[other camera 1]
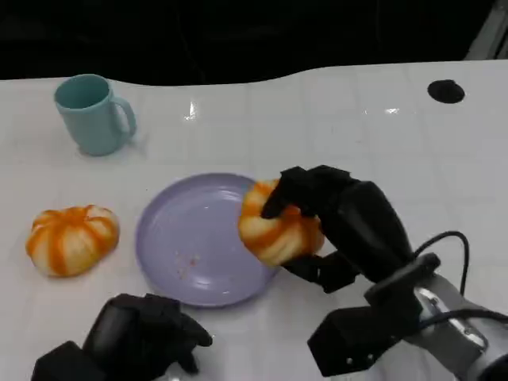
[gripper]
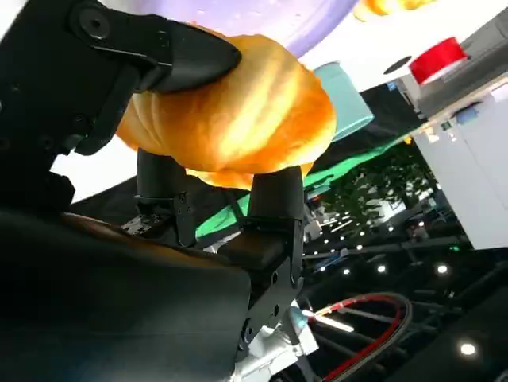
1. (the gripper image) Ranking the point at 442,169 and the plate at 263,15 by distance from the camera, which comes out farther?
the point at 442,169
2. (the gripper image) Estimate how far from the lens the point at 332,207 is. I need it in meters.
4.30 meters
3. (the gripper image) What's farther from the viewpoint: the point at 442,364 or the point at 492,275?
the point at 492,275
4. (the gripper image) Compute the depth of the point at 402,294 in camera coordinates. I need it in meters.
4.44 meters
